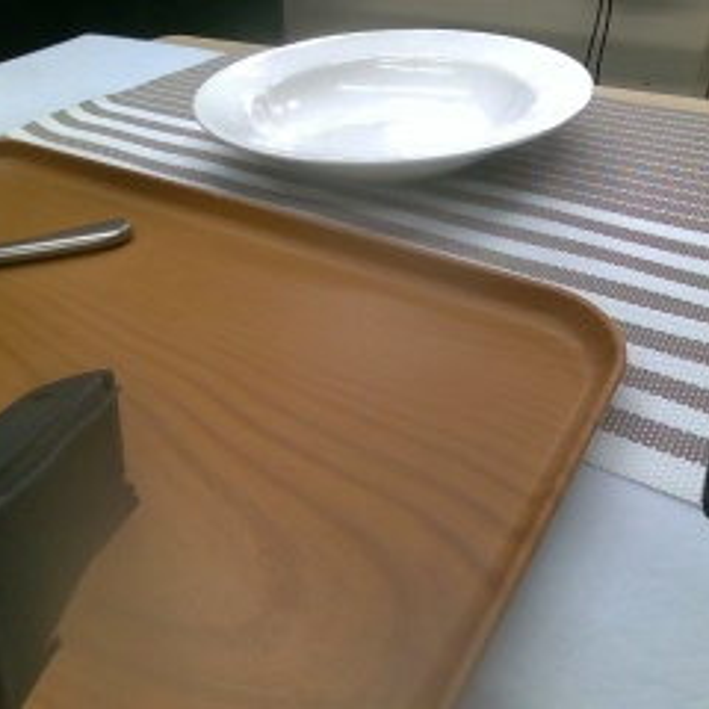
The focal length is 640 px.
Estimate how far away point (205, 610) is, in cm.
15.3
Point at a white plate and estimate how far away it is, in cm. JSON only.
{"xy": [391, 104], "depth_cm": 39.6}
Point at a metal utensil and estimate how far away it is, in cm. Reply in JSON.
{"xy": [104, 234], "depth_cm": 28.4}
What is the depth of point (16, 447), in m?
0.066
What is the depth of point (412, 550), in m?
0.162
